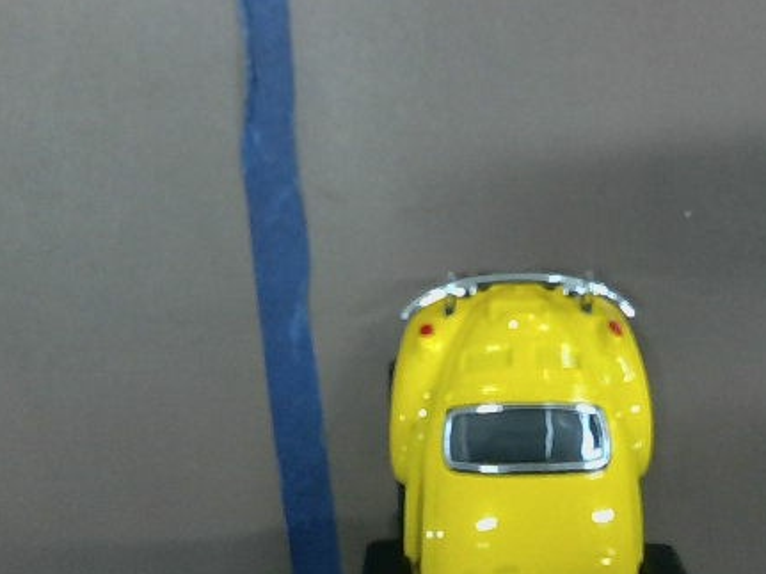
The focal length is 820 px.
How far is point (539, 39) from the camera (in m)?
0.153
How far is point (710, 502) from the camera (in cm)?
16.8
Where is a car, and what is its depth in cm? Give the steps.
Location: (523, 436)
Edges: (404, 497), (638, 497)
Span in pixels = 638 - 404 = 234 px
Physical span ≈ 3.7 cm
Distance from the camera = focal length · physical span / span in pixels = 820 · 3.7 / 234 = 13.0 cm
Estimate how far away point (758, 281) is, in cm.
16.0
